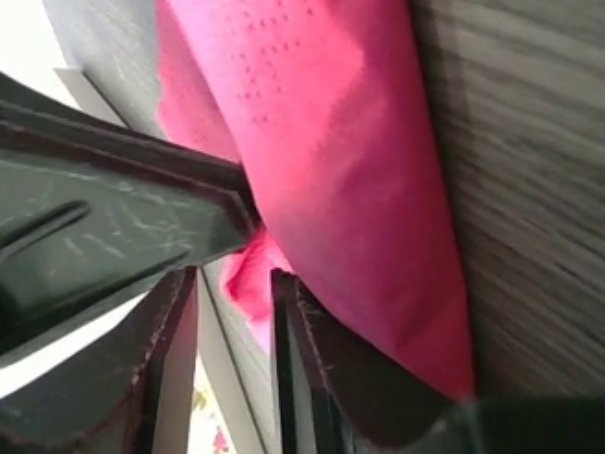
Are my fingertips within 140 mm of the bright pink roll? (Y/N)

Y.

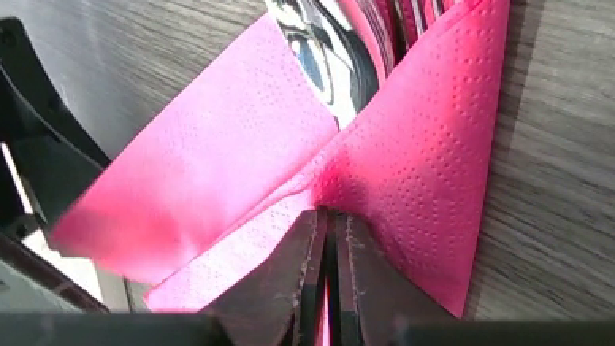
Are my fingertips within 70 mm of the napkin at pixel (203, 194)? (Y/N)

Y.

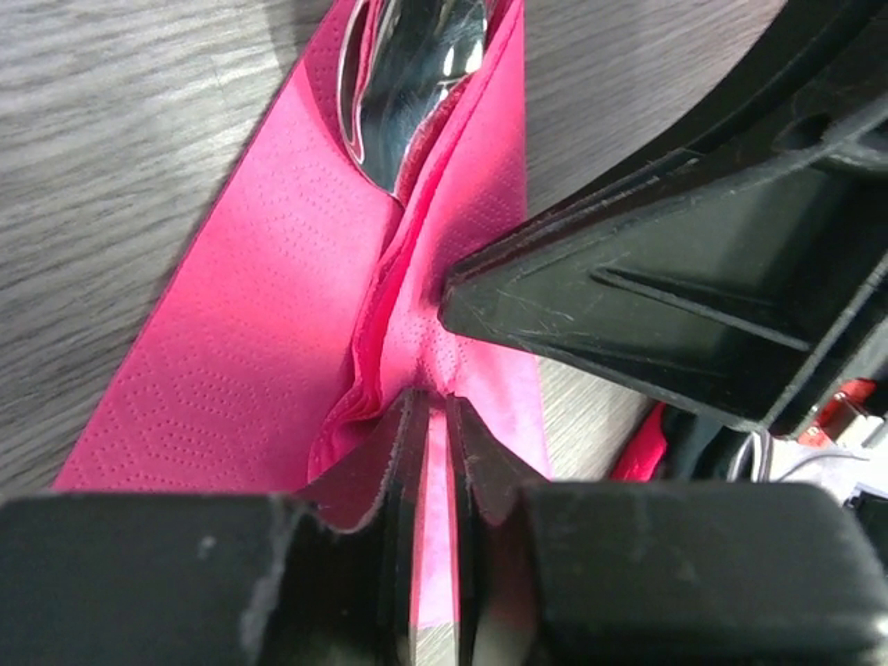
Are my fingertips within 200 mm of the shiny utensil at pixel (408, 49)? (Y/N)

Y.

